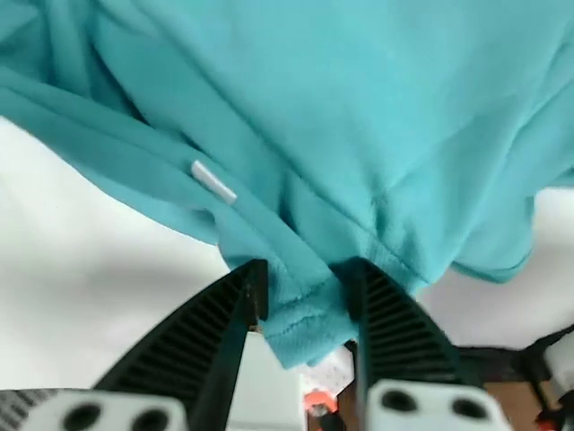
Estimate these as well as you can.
> How far does pixel [424, 401] lie from the point of view of this shot, in m? Format: JSON
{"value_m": 0.074}
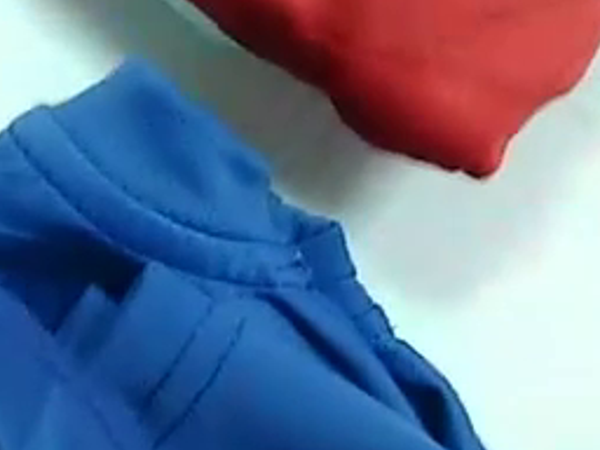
> How far does pixel [465, 233] lie from the point of view of this shot, in m? Format: JSON
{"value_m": 0.214}
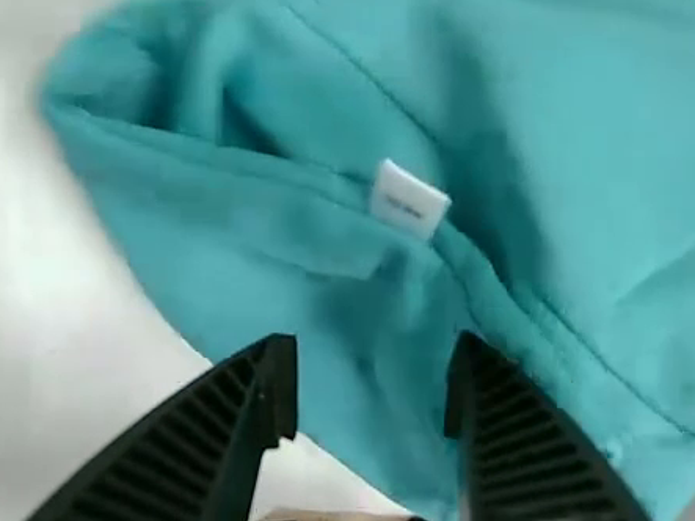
> How far does pixel [33, 41] lie from the point of view of this shot, in m? Format: JSON
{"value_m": 0.173}
